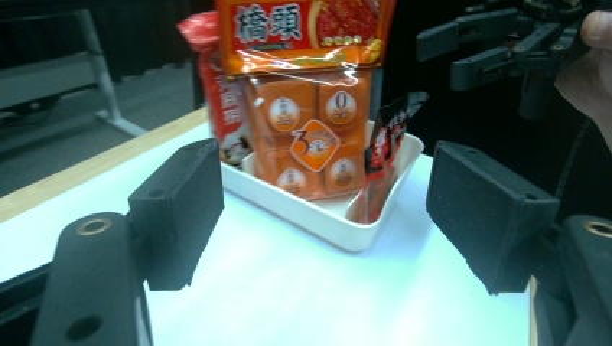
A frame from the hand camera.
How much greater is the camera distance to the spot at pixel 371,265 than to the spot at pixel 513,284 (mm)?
254 millimetres
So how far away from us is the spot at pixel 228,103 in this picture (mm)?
346 millimetres
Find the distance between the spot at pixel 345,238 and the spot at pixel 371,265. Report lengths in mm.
43 millimetres
